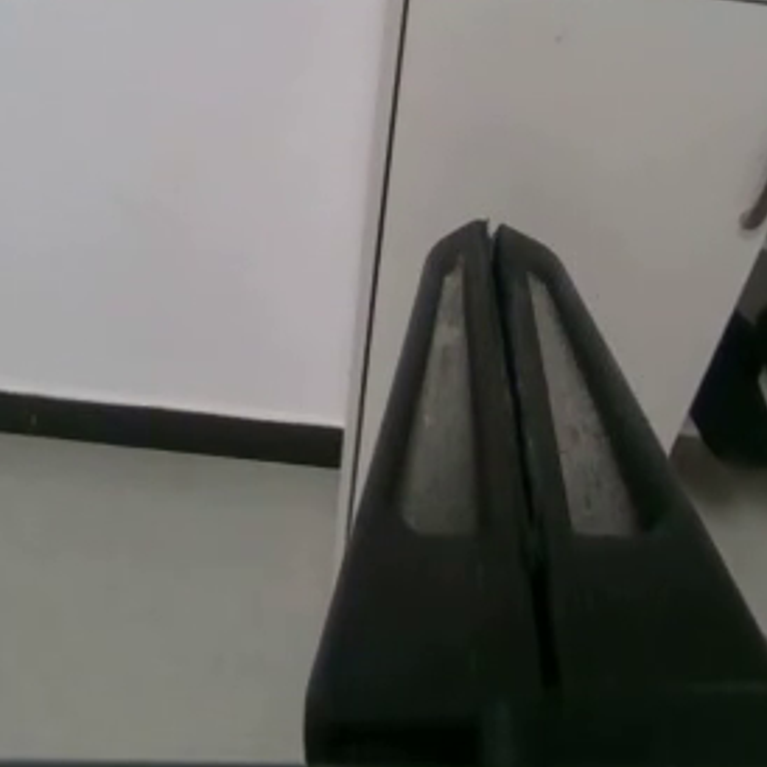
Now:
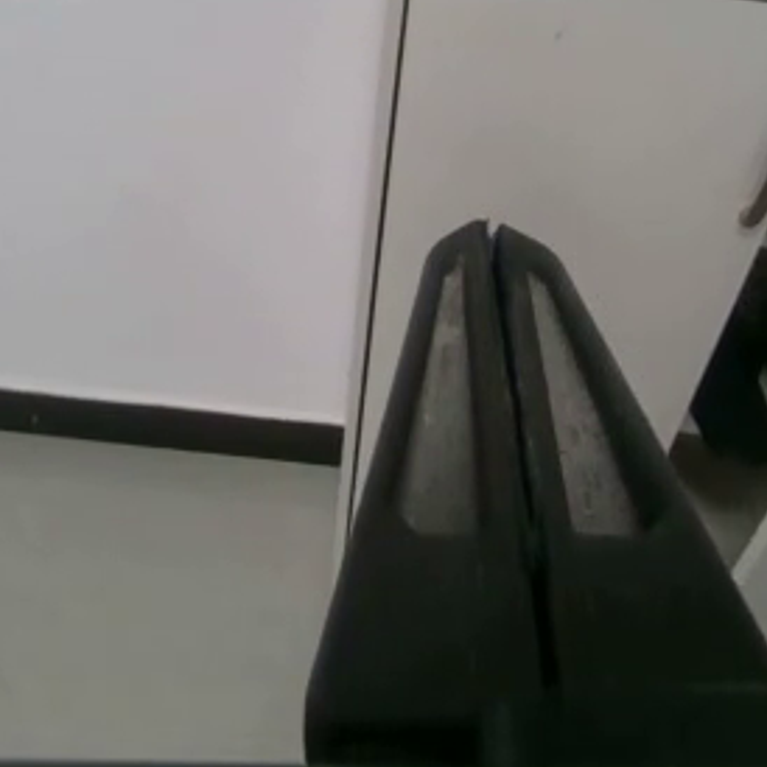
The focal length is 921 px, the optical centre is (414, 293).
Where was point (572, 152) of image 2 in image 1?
[572, 155]
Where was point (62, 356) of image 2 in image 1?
[62, 358]
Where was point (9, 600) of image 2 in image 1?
[8, 602]
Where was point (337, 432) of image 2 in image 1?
[336, 434]
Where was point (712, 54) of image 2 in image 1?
[713, 57]
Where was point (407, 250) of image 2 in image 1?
[406, 251]
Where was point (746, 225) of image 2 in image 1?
[746, 227]
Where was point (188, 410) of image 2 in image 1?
[188, 411]
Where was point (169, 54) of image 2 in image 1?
[168, 56]
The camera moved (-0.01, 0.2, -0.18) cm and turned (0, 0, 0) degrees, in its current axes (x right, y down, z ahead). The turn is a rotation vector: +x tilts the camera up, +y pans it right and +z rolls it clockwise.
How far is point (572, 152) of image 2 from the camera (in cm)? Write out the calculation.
Same point in image 1: (572, 155)
Lens distortion: small
Corrected for the turn = (572, 155) rotated by (0, 0, 0) degrees = (572, 155)
Disparity in y = 155 - 152 = 3 px, too small to triangulate
Depth by eye ≈ 49.0 cm
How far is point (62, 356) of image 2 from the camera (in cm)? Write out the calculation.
Same point in image 1: (62, 358)
Lens distortion: small
Corrected for the turn = (62, 358) rotated by (0, 0, 0) degrees = (62, 358)
Disparity in y = 358 - 356 = 2 px, too small to triangulate
Depth by eye ≈ 96.0 cm
